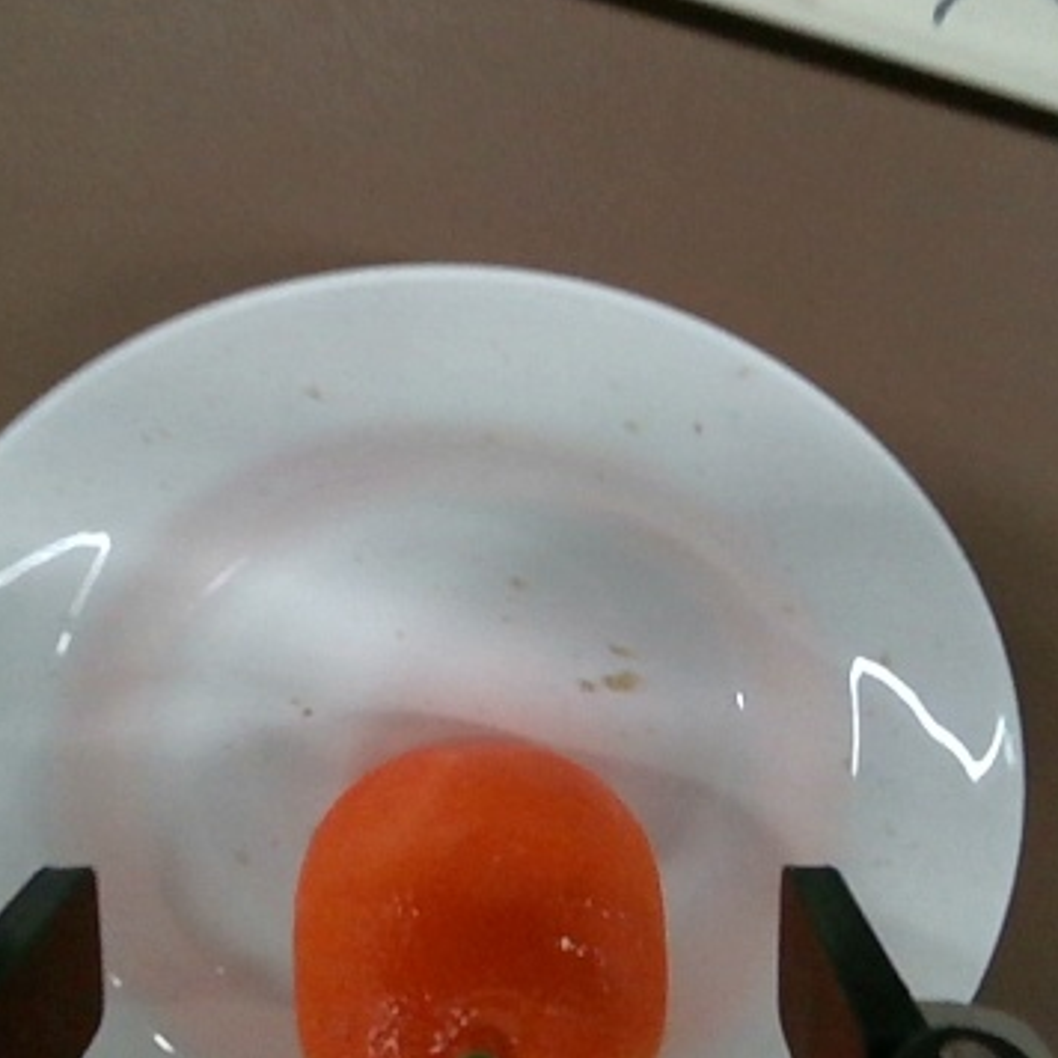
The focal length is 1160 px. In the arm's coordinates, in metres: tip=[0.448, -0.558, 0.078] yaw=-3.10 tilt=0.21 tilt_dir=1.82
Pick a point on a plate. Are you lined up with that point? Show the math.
Plate: pixel (447, 414)
Spot straight below the gripper: (447, 648)
Offset right in the picture ≈ 0.002 m
Offset up in the picture ≈ 0.053 m
Picture right, in the arm's axes = (cos(yaw), sin(yaw)) = (cos(-3.10), sin(-3.10)) = (-0.999, -0.042)
Picture up, in the arm's axes = (-sin(yaw), cos(yaw)) = (0.042, -0.999)
Move = offset right × picture right + offset up × picture up = 0.002 × (-0.999, -0.042) + 0.053 × (0.042, -0.999) = (0.000, -0.053) m
New position = tip + move = (0.448, -0.558) + (0.000, -0.053) = (0.448, -0.611) m
Length of the move = √(0.000² + (-0.053)²) = 0.053 m
Lined up (within 0.02 m)? 0.053 ≥ 0.02, so no
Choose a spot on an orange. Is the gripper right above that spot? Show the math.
Orange: pixel (479, 988)
Spot straight below the gripper: (447, 648)
Offset right in the picture ≈ 0.005 m
Offset up in the picture ≈ -0.034 m
Picture right, in the arm's axes = (cos(yaw), sin(yaw)) = (cos(-3.10), sin(-3.10)) = (-0.999, -0.042)
Picture up, in the arm's axes = (-sin(yaw), cos(yaw)) = (0.042, -0.999)
Move = offset right × picture right + offset up × picture up = 0.005 × (-0.999, -0.042) + (-0.034) × (0.042, -0.999) = (-0.006, 0.034) m
New position = tip + move = (0.448, -0.558) + (-0.006, 0.034) = (0.442, -0.524) m
Length of the move = √((-0.006)² + 0.034²) = 0.035 m
Lined up (within 0.02 m)? 0.035 ≥ 0.02, so no
